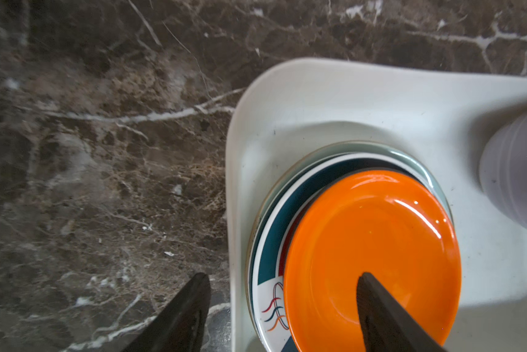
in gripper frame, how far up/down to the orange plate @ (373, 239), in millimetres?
down by 39 millimetres
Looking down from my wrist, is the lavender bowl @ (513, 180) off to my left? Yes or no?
no
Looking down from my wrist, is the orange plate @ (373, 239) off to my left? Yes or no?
no
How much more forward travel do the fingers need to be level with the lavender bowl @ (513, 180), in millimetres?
94 millimetres
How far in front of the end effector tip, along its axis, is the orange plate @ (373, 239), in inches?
2.6 inches
